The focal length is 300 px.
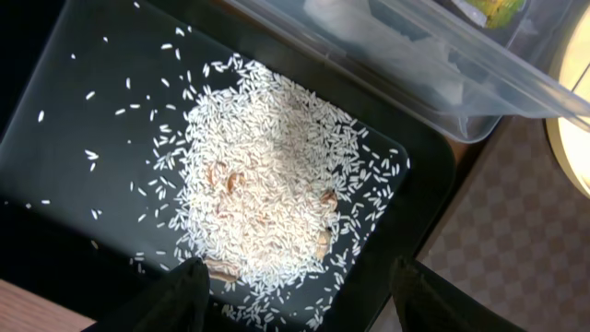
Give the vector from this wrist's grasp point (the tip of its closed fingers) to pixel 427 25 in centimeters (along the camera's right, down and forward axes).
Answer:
(4.8, -8.5, 1.3)

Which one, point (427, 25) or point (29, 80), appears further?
point (29, 80)

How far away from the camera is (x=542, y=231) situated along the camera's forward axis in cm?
21.7

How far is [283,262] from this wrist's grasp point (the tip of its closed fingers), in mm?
118

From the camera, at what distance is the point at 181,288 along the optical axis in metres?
0.082

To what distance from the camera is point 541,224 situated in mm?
217

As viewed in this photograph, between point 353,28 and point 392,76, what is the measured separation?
0.137 feet

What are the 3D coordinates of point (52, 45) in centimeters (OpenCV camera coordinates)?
(-15.6, -7.7, 18.8)

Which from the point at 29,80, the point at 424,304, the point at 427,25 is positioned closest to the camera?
the point at 424,304

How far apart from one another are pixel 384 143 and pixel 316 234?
0.078 meters

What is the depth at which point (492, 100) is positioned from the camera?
0.153m

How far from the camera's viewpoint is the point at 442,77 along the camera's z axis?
0.185 metres

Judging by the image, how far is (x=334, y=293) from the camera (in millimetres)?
215

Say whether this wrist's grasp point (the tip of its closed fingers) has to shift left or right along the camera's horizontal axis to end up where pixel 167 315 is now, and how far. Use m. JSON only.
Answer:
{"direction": "left", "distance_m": 0.032}

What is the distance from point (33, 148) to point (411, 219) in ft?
0.841

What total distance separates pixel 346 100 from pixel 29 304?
0.854ft

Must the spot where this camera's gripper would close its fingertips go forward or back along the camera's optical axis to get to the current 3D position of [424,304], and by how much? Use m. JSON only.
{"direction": "back", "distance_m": 0.026}

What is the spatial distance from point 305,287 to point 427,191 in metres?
0.107

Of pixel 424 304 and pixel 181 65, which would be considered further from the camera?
pixel 181 65

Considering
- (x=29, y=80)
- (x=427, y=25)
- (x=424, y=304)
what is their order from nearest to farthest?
(x=424, y=304) → (x=427, y=25) → (x=29, y=80)

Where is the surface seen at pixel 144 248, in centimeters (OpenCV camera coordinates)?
(-10.5, 5.6, 20.4)

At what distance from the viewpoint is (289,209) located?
7.97 inches

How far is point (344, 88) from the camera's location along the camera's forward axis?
197mm

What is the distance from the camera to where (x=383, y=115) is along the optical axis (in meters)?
0.201

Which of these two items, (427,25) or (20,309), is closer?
(427,25)

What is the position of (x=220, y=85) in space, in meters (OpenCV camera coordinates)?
(-0.050, -0.053, 0.195)

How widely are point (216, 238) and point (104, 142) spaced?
0.318ft
